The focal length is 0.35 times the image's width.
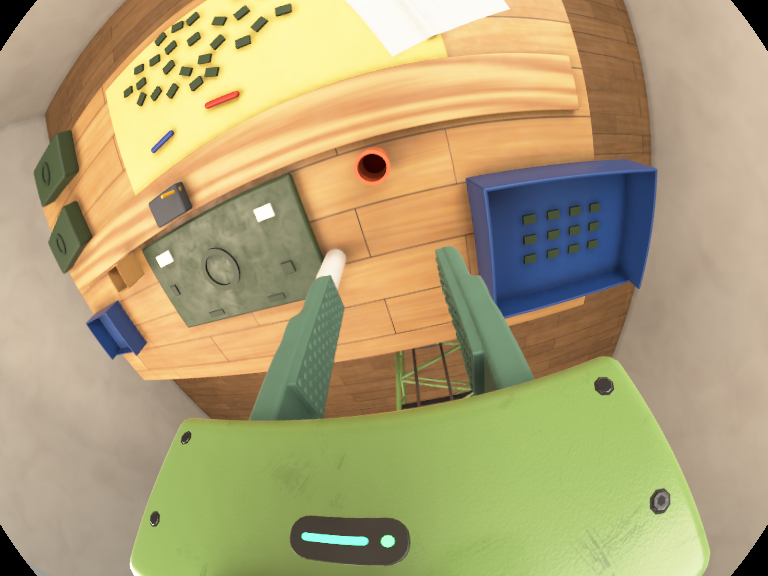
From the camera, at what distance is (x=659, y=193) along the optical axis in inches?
40.76

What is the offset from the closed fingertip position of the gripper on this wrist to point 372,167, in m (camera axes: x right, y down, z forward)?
(-0.025, -0.234, 0.364)

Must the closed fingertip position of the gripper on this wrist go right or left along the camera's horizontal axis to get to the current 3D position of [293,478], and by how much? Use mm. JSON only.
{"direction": "left", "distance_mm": 18}

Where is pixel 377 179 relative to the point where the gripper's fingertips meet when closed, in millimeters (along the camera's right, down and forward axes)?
(-13, -176, 292)

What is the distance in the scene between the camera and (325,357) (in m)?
0.104

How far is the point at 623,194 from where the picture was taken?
0.495m

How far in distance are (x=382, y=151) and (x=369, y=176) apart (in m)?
0.054

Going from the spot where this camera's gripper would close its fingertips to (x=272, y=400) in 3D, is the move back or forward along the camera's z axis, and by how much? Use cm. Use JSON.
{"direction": "back", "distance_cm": 7.4}

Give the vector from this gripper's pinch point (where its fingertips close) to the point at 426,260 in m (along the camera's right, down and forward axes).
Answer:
(0.097, -0.055, 0.478)

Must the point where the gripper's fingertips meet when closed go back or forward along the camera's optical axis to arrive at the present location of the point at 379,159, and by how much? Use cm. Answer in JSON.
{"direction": "forward", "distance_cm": 35.5}

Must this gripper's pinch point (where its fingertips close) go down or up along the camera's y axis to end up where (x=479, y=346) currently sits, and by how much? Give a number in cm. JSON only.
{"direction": "down", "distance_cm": 2.5}

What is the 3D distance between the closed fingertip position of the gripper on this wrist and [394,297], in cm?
53.4

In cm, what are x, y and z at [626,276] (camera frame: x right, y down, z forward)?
(71.1, -3.4, 57.3)

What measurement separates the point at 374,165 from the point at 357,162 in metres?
0.111

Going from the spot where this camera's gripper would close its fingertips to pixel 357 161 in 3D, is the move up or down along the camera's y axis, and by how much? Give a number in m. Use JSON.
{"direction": "up", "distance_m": 0.196}

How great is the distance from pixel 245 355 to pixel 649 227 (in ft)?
4.078

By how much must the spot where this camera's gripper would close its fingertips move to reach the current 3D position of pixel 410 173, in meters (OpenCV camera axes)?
(0.052, -0.224, 0.373)

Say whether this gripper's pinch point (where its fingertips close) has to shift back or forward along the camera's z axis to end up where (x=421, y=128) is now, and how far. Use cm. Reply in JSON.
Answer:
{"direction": "forward", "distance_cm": 32.3}

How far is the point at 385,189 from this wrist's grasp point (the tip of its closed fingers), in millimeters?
437

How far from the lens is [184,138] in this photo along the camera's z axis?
445 mm
